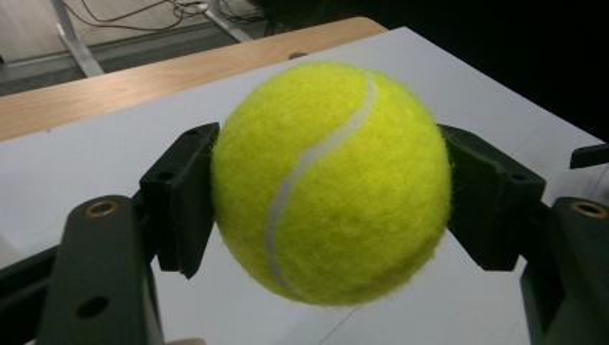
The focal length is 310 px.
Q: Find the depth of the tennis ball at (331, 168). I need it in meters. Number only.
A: 0.072
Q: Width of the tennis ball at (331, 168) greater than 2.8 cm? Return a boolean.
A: true
